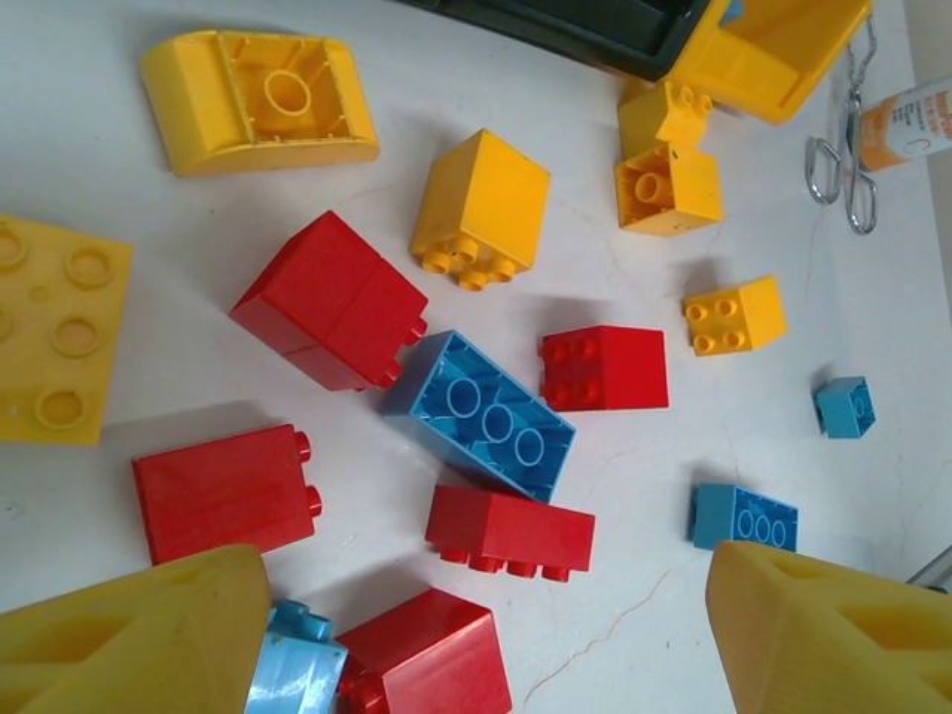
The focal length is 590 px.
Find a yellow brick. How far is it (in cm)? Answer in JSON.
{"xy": [64, 278], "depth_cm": 12.9}
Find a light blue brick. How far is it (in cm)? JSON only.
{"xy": [844, 402], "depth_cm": 36.5}
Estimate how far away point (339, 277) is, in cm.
15.6
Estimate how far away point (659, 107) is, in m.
0.269
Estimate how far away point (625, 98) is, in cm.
29.2
